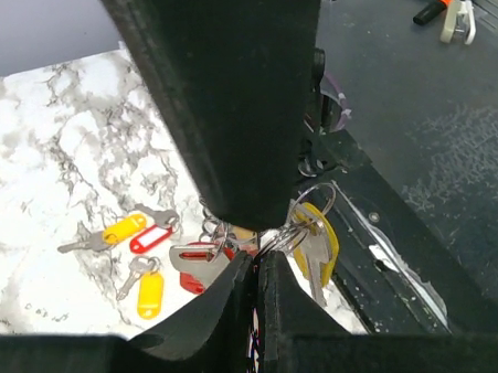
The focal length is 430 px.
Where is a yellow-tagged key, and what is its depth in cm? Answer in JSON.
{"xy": [129, 225], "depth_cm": 46.4}
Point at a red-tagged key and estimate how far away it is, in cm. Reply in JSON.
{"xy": [155, 234], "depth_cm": 45.9}
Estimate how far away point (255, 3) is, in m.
0.077
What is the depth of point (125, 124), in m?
0.558
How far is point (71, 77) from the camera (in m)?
0.606
